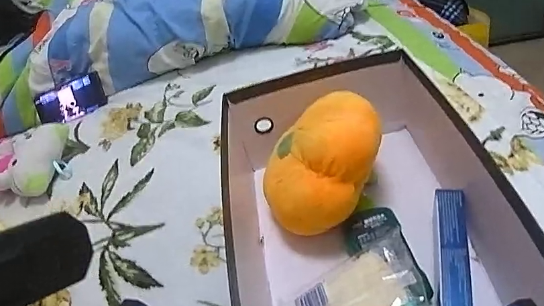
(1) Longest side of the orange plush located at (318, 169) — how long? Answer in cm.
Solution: Around 13.7 cm, longest side.
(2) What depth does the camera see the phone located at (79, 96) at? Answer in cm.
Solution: 68.3 cm.
